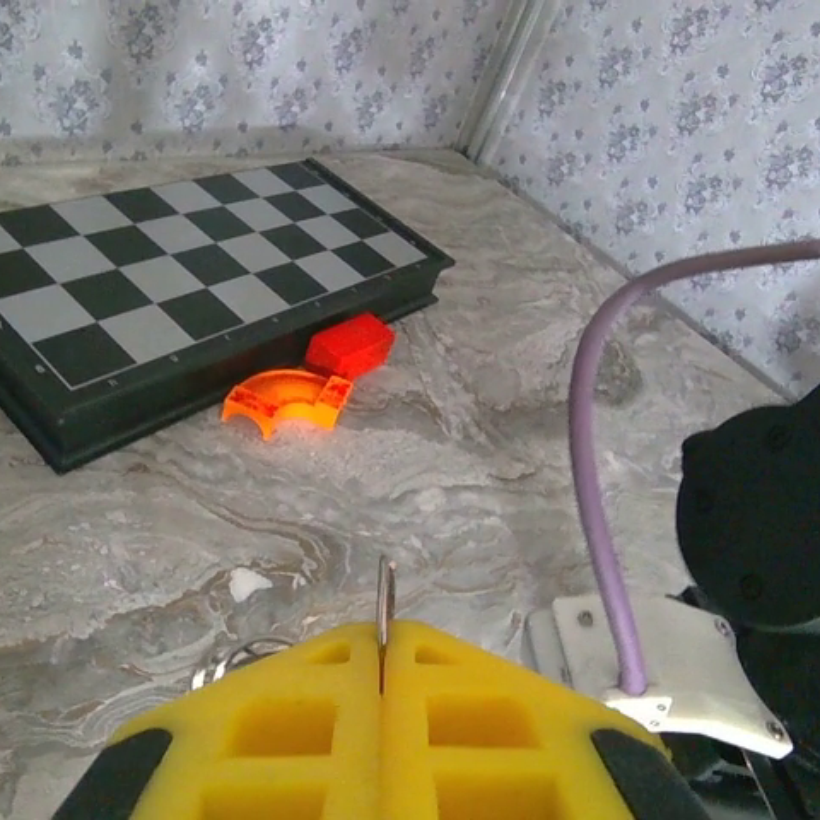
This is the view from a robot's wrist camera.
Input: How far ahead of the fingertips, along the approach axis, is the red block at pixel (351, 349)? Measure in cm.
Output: 36.3 centimeters.
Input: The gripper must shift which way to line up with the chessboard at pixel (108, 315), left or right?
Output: Left.
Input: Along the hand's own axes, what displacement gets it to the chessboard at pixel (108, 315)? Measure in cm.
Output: Left by 15.7 centimeters, down by 4.6 centimeters, forward by 30.6 centimeters.
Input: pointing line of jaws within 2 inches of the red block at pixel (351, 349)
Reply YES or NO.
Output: NO.
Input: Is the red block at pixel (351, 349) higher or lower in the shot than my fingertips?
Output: Higher.
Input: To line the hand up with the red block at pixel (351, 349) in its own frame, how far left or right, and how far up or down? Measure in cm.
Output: Left by 1.8 centimeters, down by 8.8 centimeters.
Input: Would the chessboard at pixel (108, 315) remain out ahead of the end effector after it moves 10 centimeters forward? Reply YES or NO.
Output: YES.
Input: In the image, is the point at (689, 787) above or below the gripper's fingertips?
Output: Below.
